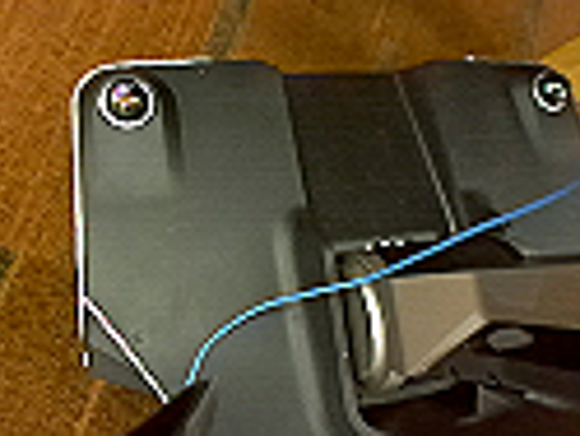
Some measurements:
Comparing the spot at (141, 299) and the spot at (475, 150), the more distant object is the spot at (475, 150).
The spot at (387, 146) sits 524 millimetres from the camera.
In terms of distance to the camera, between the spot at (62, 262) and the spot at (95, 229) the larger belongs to the spot at (62, 262).
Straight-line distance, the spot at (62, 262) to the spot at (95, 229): 322 millimetres.
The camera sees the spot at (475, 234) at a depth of 461 millimetres.
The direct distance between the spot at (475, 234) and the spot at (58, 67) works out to 688 millimetres.
